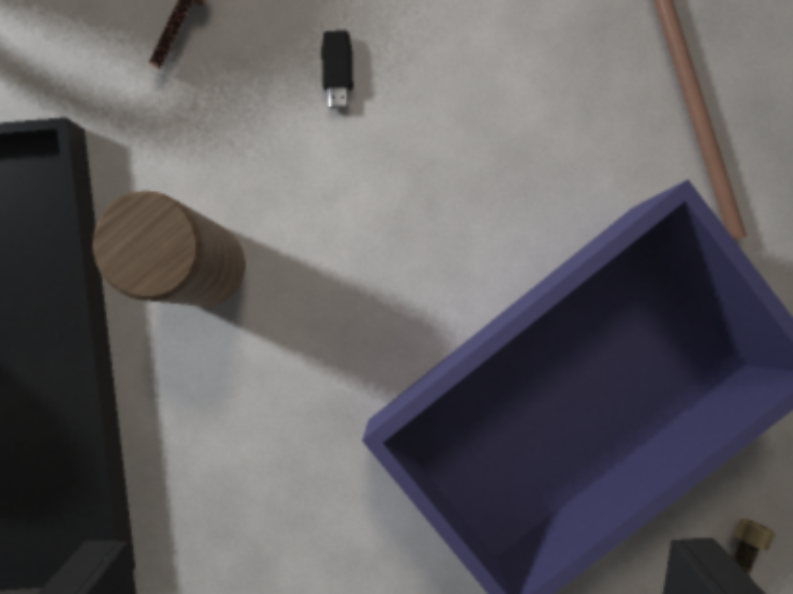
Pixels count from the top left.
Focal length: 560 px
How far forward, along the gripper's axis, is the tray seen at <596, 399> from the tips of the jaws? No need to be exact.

13 cm.

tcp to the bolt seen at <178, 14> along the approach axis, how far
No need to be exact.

16 cm.

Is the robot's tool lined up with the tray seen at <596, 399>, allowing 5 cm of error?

No.

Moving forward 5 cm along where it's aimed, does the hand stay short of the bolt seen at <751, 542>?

Yes.

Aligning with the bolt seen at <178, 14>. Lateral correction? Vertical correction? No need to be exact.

Left: 8 cm, then up: 12 cm.

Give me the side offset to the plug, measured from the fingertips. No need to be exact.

Left: 2 cm.

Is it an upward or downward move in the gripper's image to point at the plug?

Up.

